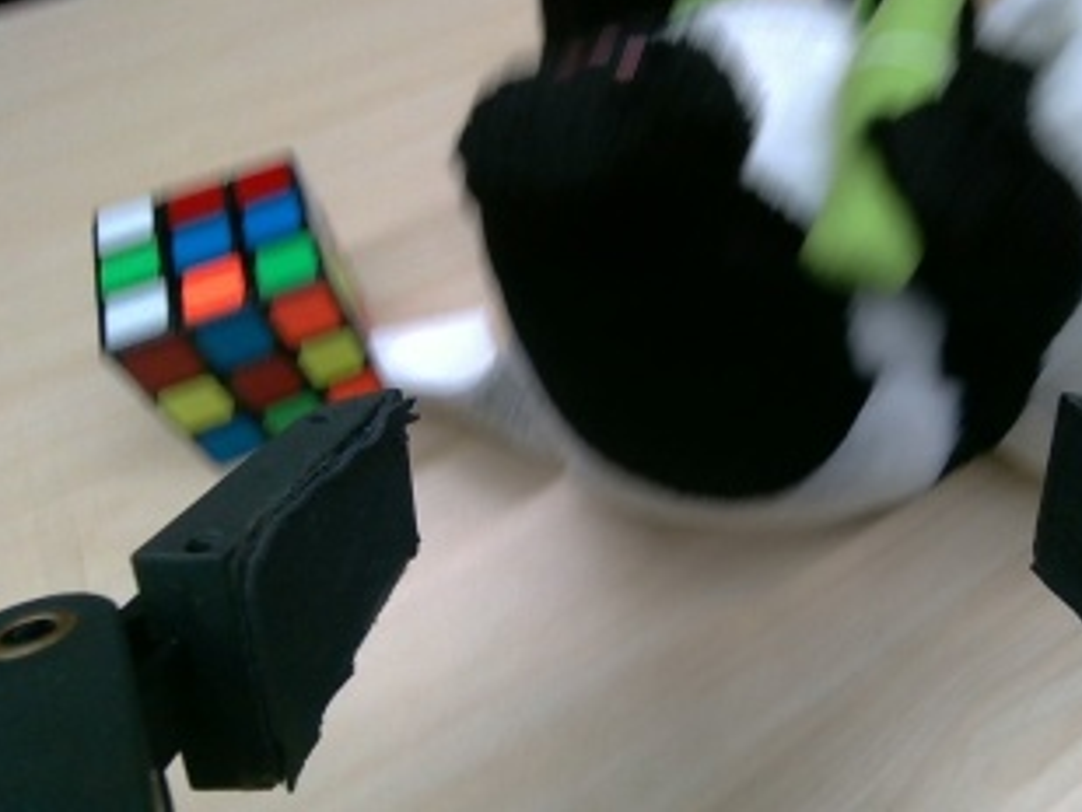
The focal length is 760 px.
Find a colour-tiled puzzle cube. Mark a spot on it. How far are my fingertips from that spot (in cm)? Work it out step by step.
Where the fingertips would meet: at (722, 443), depth ~ 11.4 cm
Colour-tiled puzzle cube: at (232, 334), depth ~ 19.3 cm
Ahead = object depth - fingertip depth = 19.3 - 11.4 = 7.9 cm
Right of the fingertips ~ -11.8 cm
Down from the fingertips ~ -2.2 cm
Distance = sqrt(ahead**2 + right**2 + down**2) = sqrt(7.9**2 + (-11.8)**2 + (-2.2)**2) = 14.4 cm
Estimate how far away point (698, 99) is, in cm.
11.0
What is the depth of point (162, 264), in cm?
19.7
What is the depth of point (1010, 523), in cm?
20.6
